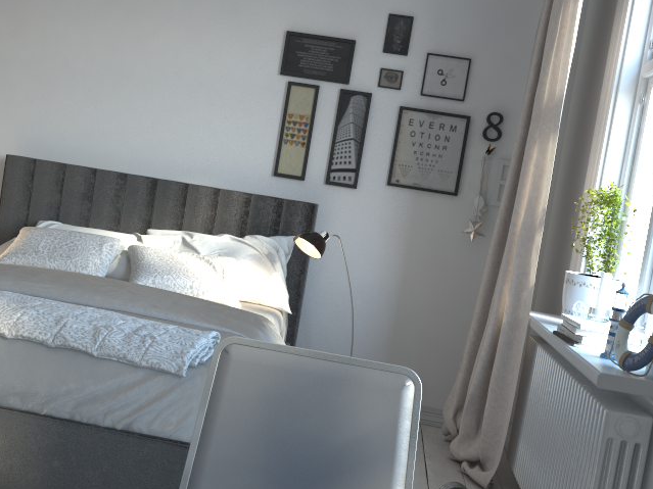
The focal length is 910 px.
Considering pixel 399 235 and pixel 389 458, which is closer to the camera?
pixel 389 458

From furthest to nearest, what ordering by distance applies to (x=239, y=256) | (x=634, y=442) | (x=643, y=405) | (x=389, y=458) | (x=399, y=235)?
(x=399, y=235)
(x=239, y=256)
(x=643, y=405)
(x=634, y=442)
(x=389, y=458)

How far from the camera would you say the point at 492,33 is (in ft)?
15.4

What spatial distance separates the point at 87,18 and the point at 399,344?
2.42 meters

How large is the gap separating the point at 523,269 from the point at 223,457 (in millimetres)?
2247

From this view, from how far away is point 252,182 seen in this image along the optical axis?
4.80 meters

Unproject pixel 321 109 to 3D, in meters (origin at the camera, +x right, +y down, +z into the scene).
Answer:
(-0.03, -0.71, 4.76)

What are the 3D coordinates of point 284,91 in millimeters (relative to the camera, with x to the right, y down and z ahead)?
(-222, -808, 4767)

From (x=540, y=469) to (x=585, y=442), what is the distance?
22.6 inches

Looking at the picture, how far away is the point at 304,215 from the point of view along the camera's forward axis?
4625mm

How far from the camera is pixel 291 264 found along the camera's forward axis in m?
4.64

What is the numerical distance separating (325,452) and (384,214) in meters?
3.06

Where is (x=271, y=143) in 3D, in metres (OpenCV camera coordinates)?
(-0.29, -0.54, 4.79)

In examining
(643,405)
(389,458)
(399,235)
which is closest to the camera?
(389,458)

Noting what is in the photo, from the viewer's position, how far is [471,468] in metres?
3.98

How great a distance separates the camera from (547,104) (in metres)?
3.74

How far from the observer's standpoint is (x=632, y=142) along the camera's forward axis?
363 centimetres

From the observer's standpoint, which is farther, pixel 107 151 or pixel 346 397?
pixel 107 151

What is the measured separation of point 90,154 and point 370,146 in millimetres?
1514

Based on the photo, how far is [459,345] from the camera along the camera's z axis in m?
4.77

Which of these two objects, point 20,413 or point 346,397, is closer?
point 346,397

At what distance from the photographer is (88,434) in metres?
2.66

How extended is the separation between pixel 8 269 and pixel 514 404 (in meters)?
2.64
